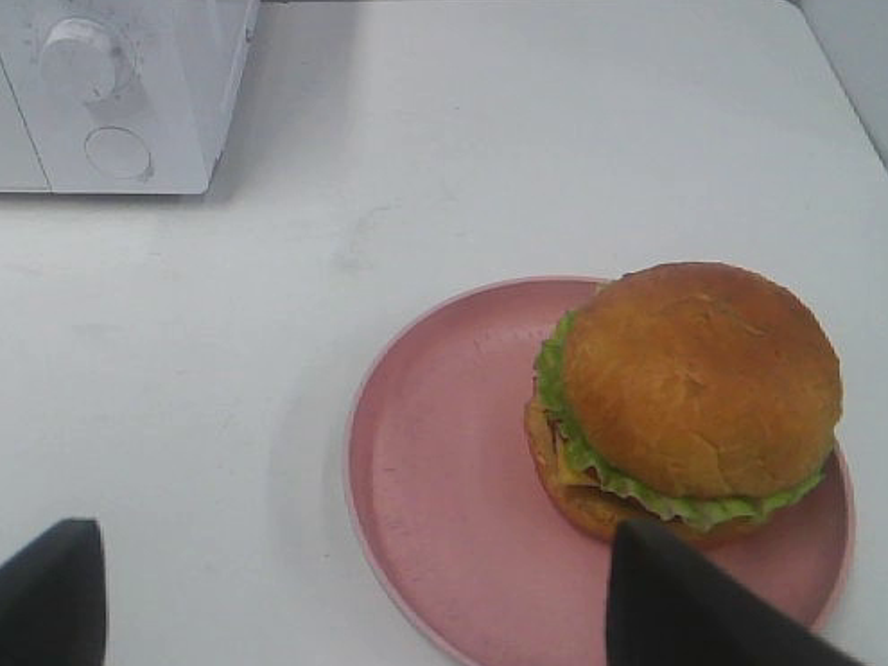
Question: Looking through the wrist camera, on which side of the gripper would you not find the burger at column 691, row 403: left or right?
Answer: left

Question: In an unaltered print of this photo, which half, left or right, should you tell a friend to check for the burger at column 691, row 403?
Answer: right

